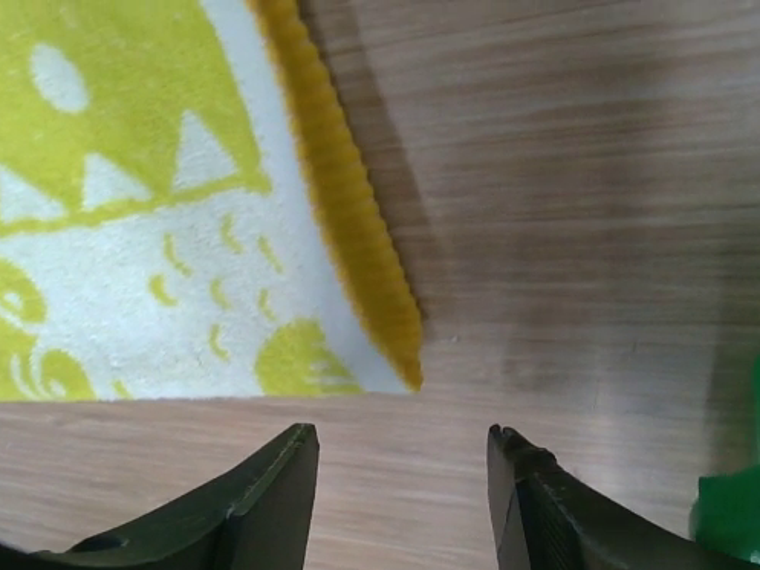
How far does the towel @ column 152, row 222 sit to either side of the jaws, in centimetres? 6.5 to the left
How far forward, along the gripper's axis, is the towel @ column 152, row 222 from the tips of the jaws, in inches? 1.9
